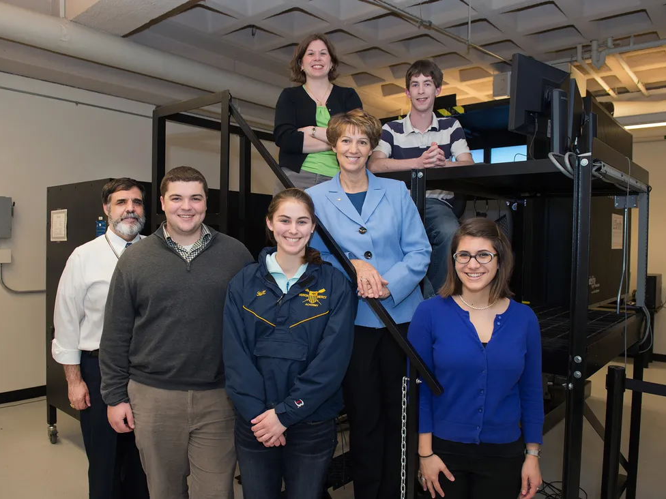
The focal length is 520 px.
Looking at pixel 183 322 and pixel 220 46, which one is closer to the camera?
pixel 183 322

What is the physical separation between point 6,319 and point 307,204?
13.4ft

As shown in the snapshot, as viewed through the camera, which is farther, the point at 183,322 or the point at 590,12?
the point at 590,12

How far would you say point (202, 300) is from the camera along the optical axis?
183 cm

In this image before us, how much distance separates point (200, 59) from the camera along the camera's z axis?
17.7 feet

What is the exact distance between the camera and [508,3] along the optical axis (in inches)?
159

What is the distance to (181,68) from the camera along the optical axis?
15.1 ft

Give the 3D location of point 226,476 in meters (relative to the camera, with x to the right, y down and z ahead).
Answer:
(-0.38, 0.82, 1.86)

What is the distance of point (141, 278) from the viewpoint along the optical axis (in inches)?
71.6

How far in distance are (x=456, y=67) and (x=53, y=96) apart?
4.00 m

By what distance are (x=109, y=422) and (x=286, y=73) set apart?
474 centimetres

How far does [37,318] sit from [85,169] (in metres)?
1.50

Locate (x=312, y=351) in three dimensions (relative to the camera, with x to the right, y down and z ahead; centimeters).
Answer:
(-7, 33, 168)

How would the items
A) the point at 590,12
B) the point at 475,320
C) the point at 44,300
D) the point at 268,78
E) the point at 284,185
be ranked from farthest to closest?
the point at 268,78
the point at 44,300
the point at 590,12
the point at 284,185
the point at 475,320

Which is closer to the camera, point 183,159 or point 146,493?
point 146,493

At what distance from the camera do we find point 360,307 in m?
1.87

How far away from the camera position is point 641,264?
2.76 meters

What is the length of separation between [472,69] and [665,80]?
2.20 m

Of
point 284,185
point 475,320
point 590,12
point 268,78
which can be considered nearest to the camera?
point 475,320

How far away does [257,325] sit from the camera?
5.55 ft

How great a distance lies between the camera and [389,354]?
1.88m

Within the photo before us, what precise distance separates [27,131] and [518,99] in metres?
4.46

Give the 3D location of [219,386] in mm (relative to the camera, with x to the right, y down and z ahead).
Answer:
(-412, 498, 1870)
